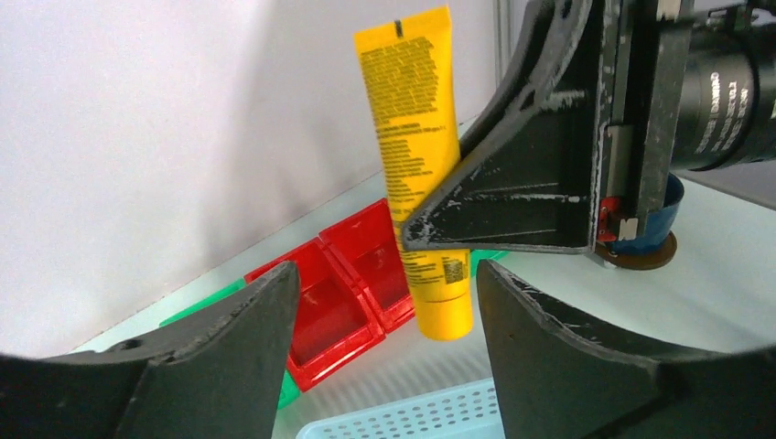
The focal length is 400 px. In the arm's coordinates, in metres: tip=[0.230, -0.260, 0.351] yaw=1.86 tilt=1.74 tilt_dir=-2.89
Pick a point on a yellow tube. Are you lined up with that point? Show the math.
Yellow tube: at (405, 48)
Going straight down, the gripper lands: below the image
Gap right in the image: about 0.020 m
Gap up in the image: about 0.070 m
Image right, in the arm's axes = (cos(yaw), sin(yaw)) = (cos(1.86), sin(1.86)) = (-0.285, 0.958)
Image up, in the arm's axes = (-sin(yaw), cos(yaw)) = (-0.958, -0.285)
Move = gap right * image right + gap up * image up = 0.020 * (-0.285, 0.958) + 0.070 * (-0.958, -0.285) = (-0.073, -0.001) m
Goal = tip + move = (0.230, -0.260) + (-0.073, -0.001) = (0.157, -0.261) m
Length of the move = sqrt((-0.073)^2 + (-0.001)^2) = 0.073 m
Lined up (within 0.02 m)? 0.073 >= 0.02, so no
